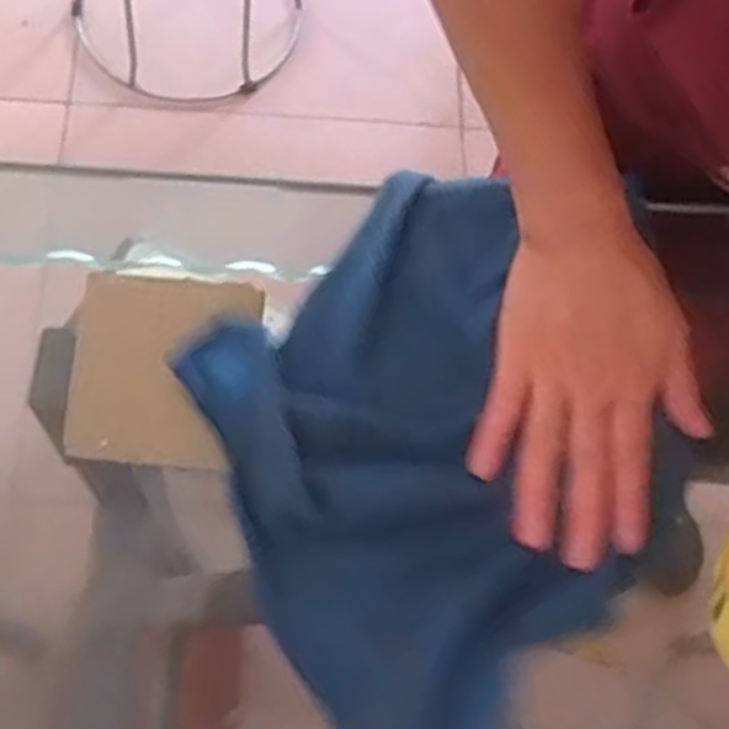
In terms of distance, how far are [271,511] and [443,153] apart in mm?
1058

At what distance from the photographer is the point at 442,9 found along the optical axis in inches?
16.51

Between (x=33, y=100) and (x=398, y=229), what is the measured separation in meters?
0.983

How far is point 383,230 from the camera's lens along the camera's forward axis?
0.499 meters

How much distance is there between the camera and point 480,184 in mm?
524

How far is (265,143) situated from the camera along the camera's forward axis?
136.2 centimetres

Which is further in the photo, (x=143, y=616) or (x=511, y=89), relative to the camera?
(x=143, y=616)

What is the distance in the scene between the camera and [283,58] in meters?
1.375

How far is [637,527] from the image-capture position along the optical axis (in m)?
0.461

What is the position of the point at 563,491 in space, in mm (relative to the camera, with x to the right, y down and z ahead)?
(95, 61, 463)

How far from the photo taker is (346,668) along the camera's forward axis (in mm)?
411

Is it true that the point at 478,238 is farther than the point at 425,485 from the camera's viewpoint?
Yes

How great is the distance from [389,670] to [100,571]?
1.152 ft

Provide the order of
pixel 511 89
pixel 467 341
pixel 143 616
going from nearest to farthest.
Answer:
1. pixel 511 89
2. pixel 467 341
3. pixel 143 616

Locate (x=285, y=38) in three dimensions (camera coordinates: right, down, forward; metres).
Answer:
(-0.122, -0.496, 1.381)

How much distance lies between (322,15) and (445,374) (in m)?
1.054

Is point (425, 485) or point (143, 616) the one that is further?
point (143, 616)

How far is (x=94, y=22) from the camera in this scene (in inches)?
52.50

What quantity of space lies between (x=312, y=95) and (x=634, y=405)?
1021 millimetres

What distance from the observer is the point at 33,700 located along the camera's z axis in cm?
96.4

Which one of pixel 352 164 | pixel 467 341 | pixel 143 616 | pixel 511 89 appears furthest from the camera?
pixel 352 164

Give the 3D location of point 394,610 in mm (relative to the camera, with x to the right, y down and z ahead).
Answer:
(12, 109, 425)

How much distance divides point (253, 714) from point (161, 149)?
777 mm
